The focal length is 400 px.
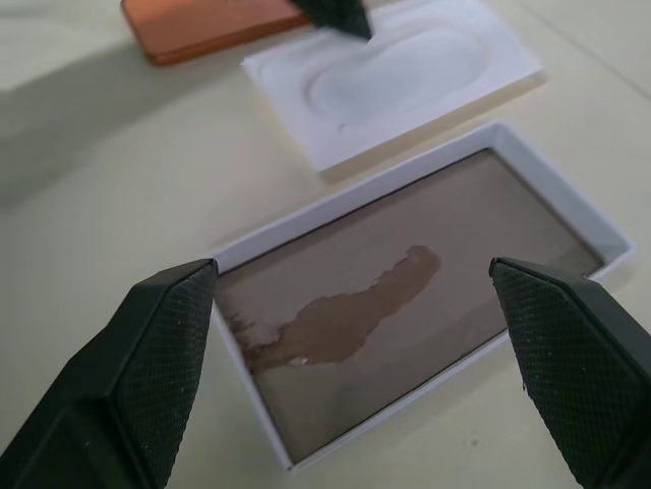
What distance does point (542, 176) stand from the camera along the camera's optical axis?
21.6 cm

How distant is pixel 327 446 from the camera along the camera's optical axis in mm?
148

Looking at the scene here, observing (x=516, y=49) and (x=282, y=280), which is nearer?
(x=282, y=280)

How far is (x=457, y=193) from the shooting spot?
0.217 metres

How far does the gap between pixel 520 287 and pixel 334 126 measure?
0.173m

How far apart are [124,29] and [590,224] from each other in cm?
32.2

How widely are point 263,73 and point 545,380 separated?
23.8 centimetres

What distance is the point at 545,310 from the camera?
0.078 m

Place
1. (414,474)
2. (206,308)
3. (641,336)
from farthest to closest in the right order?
(414,474), (206,308), (641,336)

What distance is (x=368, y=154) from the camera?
228 millimetres

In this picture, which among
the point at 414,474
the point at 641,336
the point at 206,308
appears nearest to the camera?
the point at 641,336

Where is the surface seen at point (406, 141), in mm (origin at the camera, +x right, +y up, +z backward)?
(50, 60, -232)

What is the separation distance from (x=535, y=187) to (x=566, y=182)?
0.049 ft

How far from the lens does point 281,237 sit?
0.199 metres

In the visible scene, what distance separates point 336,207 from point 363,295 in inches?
1.89

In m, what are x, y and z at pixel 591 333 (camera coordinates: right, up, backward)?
(0.044, -0.015, -0.064)

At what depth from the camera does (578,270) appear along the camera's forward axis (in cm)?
19.3

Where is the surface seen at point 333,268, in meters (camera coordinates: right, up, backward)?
(0.006, -0.012, -0.195)

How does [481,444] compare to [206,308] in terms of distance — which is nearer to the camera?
[206,308]

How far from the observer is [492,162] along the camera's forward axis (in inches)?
8.88

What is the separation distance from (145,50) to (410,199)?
19.8 centimetres

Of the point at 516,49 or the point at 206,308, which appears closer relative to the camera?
the point at 206,308

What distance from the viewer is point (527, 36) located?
27.6cm
